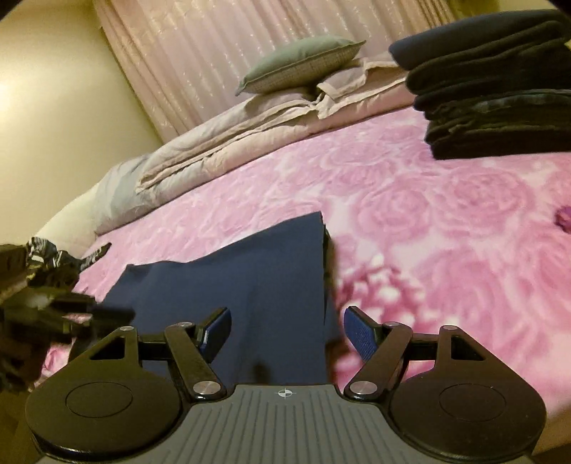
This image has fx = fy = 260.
The surface at (x=156, y=57) is how far from the camera?
4.3 ft

Which is further into the scene, the surface at (x=78, y=149) or the surface at (x=502, y=163)?
The surface at (x=78, y=149)

Report the depth value at the surface at (x=376, y=41).
4.0 ft

What's the distance from my viewpoint to the surface at (x=457, y=218)?
0.7 ft

Depth of the surface at (x=401, y=61) from the viewer?
0.9 ft

